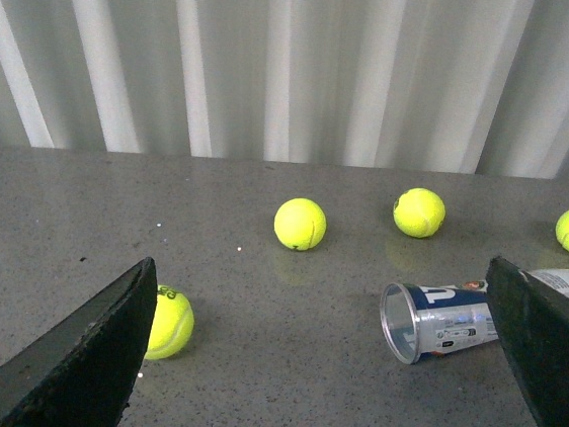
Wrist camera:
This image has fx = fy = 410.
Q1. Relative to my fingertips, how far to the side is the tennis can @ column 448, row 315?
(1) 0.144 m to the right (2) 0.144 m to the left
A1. 1

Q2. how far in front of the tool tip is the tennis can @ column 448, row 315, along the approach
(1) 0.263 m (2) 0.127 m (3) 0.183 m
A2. 3

